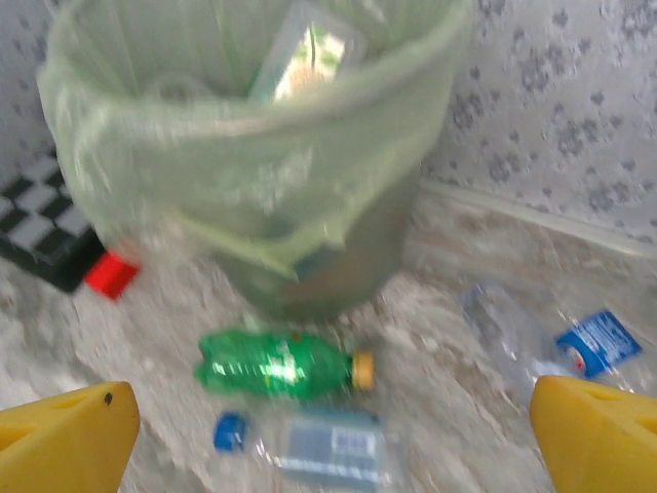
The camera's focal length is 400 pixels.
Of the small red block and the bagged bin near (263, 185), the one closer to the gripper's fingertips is the bagged bin.
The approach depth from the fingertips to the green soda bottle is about 20.0 cm.
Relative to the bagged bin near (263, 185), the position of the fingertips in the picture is lower.
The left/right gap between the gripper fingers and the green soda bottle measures 5.2 cm to the left.
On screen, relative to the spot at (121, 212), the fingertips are lower.
